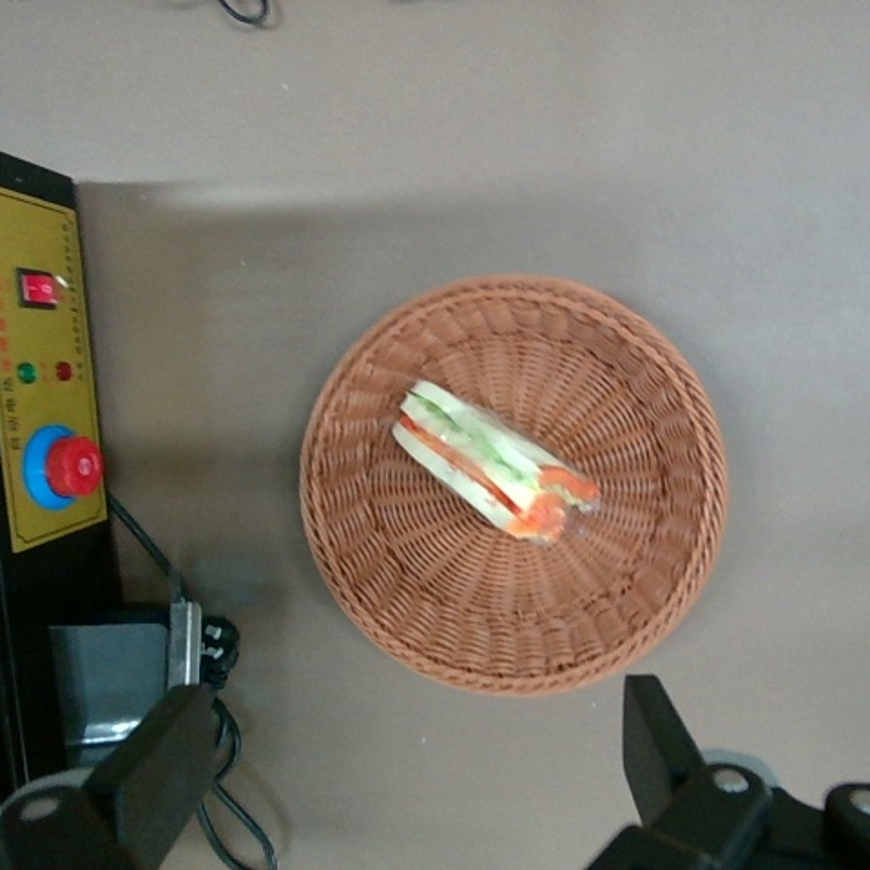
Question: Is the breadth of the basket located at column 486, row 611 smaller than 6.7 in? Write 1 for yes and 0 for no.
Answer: 0

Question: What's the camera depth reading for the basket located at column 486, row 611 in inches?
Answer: 21.1 in

